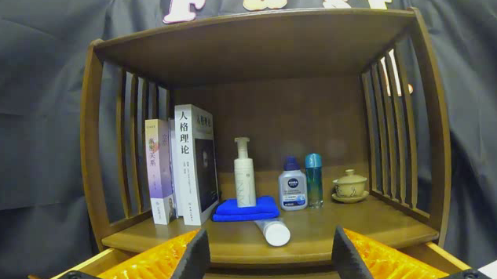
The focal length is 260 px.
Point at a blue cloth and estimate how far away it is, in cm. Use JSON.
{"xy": [263, 210], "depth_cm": 48.2}
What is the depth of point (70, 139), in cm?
71.5
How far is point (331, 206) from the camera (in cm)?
53.8
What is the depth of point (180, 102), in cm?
66.7
